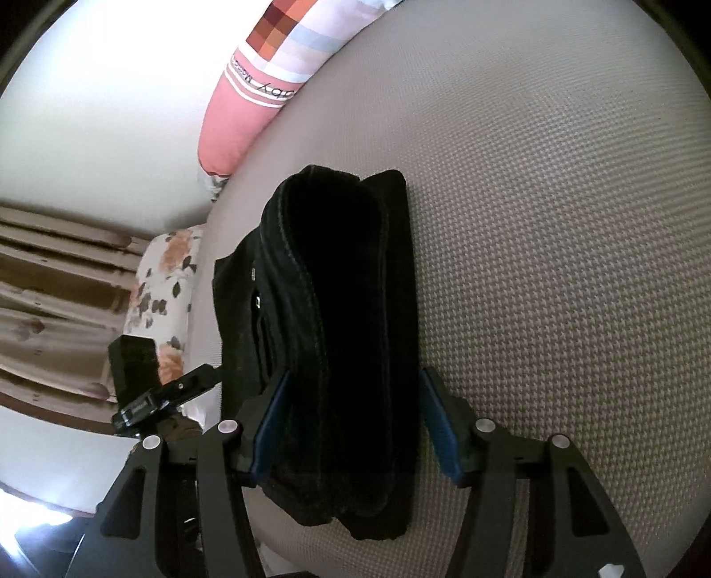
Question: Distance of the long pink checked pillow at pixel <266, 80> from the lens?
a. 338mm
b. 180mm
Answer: a.

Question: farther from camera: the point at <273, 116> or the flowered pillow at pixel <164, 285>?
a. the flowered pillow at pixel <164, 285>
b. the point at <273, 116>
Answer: a.

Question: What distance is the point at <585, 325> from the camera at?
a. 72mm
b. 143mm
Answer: a.

